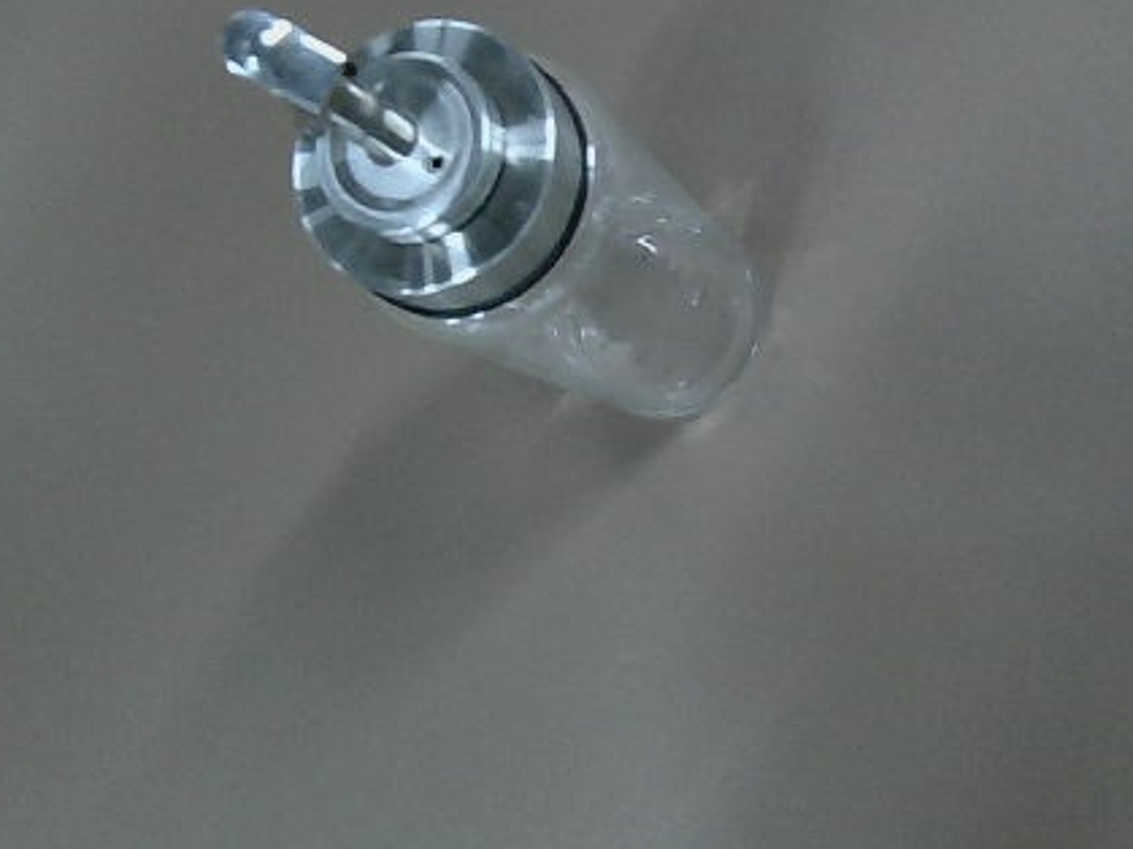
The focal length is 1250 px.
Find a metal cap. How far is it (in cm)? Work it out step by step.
Pixel: (436, 166)
Edges: (293, 161), (585, 173)
Size in pixels = sqrt((585 - 293)**2 + (173 - 161)**2) = 292 px
Actual size ~ 5.3 cm
Distance from the camera = focal length * actual size / size in pixels = 1250 * 5.3 / 292 = 22.7 cm
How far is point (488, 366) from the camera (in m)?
0.394
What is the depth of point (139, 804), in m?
0.404
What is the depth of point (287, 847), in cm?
38.9
